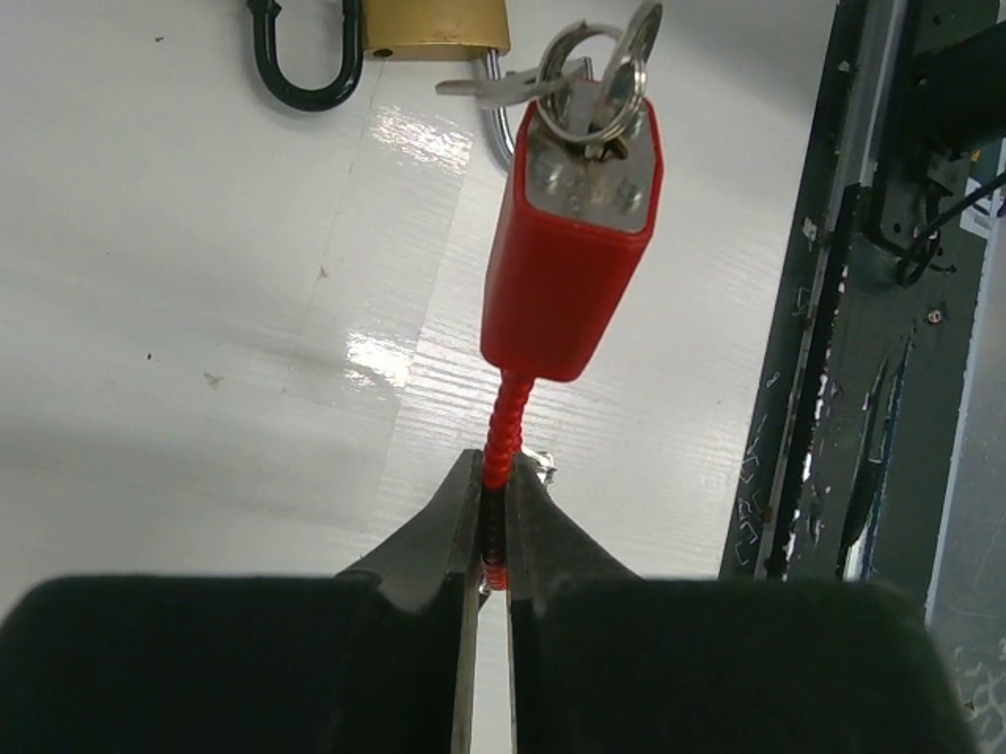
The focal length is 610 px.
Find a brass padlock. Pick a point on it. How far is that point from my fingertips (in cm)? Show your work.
Where the fingertips would meet: at (491, 462), depth ≈ 14.9 cm
Brass padlock: at (414, 30), depth ≈ 25.3 cm
Ahead = object depth - fingertip depth = 25.3 - 14.9 = 10.4 cm
Right of the fingertips ≈ -3.5 cm
Down from the fingertips ≈ -16.7 cm
Total distance = sqrt(ahead^2 + right^2 + down^2) = sqrt(10.4^2 + (-3.5)^2 + (-16.7)^2) = 20.0 cm
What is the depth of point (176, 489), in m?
0.234
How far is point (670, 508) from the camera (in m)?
0.317
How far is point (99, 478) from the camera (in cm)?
22.5
